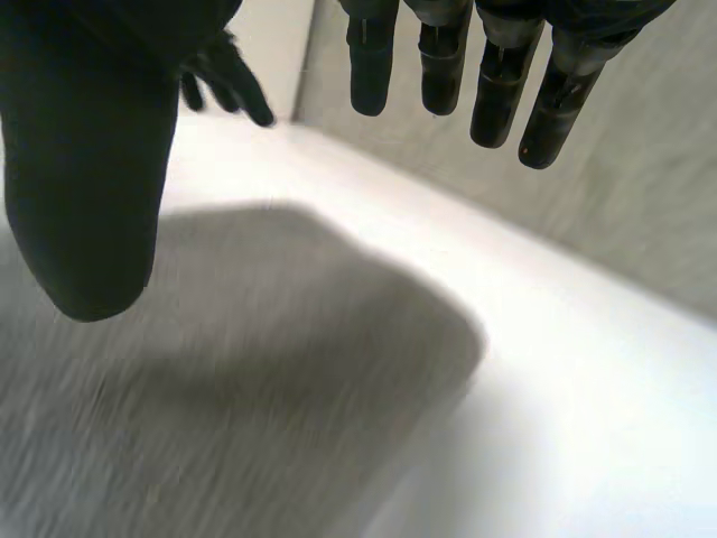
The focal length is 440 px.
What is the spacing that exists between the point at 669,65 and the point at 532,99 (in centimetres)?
15.3

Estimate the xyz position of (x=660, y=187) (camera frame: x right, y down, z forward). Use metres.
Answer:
(0.357, -0.091, 0.510)

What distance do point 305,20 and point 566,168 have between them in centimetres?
57.1

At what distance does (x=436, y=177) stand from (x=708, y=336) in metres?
0.415

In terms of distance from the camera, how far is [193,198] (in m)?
0.426

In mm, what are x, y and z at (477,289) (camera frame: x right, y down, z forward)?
(114, 23, 409)

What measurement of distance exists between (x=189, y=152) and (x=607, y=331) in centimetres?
49.8

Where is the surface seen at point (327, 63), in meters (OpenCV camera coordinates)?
(-0.052, -0.389, 0.848)

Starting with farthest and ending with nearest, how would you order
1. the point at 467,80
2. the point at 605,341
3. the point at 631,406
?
the point at 467,80 → the point at 605,341 → the point at 631,406

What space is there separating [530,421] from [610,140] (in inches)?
16.80

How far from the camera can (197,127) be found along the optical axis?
0.665m

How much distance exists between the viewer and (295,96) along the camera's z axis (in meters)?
0.902

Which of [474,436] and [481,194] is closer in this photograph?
[474,436]

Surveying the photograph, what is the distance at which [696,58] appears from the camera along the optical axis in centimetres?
47.1

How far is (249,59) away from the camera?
80.1 centimetres

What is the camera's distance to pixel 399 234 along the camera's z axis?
0.481m

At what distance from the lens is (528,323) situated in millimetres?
375

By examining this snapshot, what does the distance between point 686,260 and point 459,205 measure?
28.9 centimetres

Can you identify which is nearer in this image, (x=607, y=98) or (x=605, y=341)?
(x=605, y=341)

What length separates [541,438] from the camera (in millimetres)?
251

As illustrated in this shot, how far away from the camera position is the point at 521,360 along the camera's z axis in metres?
0.320

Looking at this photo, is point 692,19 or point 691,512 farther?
point 692,19

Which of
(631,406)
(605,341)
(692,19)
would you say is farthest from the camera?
(692,19)
